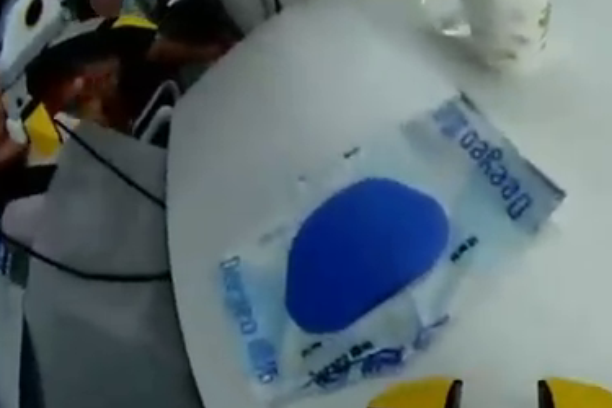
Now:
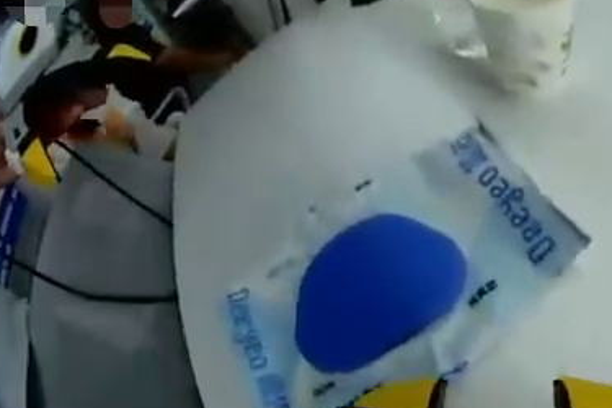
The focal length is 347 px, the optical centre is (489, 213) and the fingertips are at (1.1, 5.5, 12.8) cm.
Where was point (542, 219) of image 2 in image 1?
[520, 177]
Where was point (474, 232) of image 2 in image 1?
[455, 192]
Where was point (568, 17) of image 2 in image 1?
out of view
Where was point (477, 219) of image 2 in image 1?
[458, 180]
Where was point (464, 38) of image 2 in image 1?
[449, 18]
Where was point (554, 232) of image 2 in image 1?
[531, 189]
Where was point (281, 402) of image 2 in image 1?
[270, 366]
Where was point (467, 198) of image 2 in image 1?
[450, 161]
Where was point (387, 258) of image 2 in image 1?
[373, 220]
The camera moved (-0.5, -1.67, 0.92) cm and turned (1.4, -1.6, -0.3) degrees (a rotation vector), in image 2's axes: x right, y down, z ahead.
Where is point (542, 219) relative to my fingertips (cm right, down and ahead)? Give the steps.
Same point in image 1: (520, 177)
Lens distortion: small
With the camera's turn undone = (520, 177) rotated by (-1.4, 1.6, 0.3) degrees = (530, 186)
Shift in y = 186 - 219 = -33 px
Pixels from centre = 186 - 213 = -27 px
Depth = (focal length × move down - pixels from centre × move ahead) / shift = (347 × (-1.67) - (-27) × 0.92) / (-33) = (-579.49 - (-24.84)) / (-33) = -554.65 / (-33) = 16.8 cm
Right of the camera = (x - centre x) × depth / focal length = (542 - 489) × 16.8 / 347 = 2.6 cm
Down from the camera = (y - centre y) × depth / focal length = (219 - 213) × 16.8 / 347 = 0.3 cm
Offset = (right, down, depth) - fingertips = (2.6, 0.3, 16.8) - (1.1, 5.5, 12.8) = (1.5, -5.2, 4.0) cm
Between the fingers? no
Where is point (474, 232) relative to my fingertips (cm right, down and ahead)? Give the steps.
Same point in image 1: (455, 192)
Lens distortion: small
With the camera's turn undone = (455, 192) rotated by (-1.4, 1.6, 0.3) degrees = (465, 200)
Shift in y = 200 - 232 = -32 px
Pixels from centre = 200 - 213 = -13 px
Depth = (focal length × move down - pixels from centre × move ahead) / shift = (347 × (-1.67) - (-13) × 0.92) / (-32) = (-579.49 - (-11.96)) / (-32) = -567.53 / (-32) = 17.7 cm
Right of the camera = (x - centre x) × depth / focal length = (474 - 489) × 17.7 / 347 = -0.8 cm
Down from the camera = (y - centre y) × depth / focal length = (232 - 213) × 17.7 / 347 = 1.0 cm
Offset = (right, down, depth) - fingertips = (-0.8, 1.0, 17.7) - (1.1, 5.5, 12.8) = (-1.9, -4.5, 4.9) cm
Between the fingers? no
